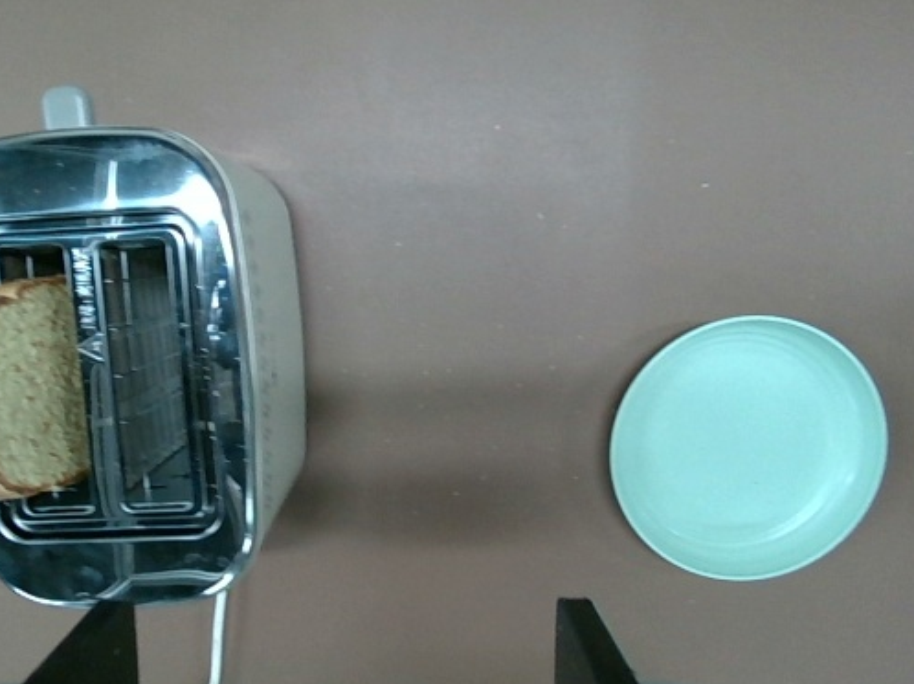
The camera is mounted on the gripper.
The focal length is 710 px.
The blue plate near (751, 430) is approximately 0.198 m in width.
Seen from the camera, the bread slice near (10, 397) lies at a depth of 0.334 m.
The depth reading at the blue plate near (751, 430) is 0.529 m.
